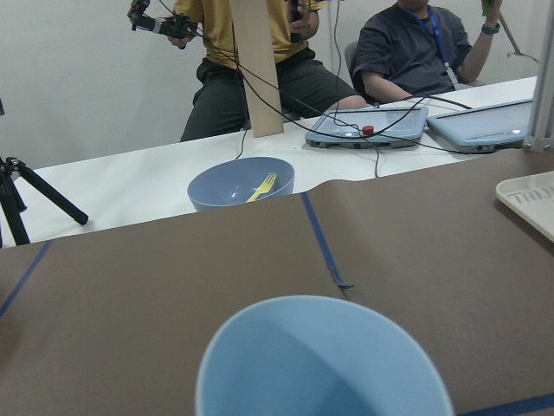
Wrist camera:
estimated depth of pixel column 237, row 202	30.6 inches
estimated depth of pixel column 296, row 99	54.6 inches
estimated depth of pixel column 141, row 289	19.0 inches
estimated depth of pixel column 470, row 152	34.8 inches
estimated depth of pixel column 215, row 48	57.6 inches
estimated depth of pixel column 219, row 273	19.2 inches
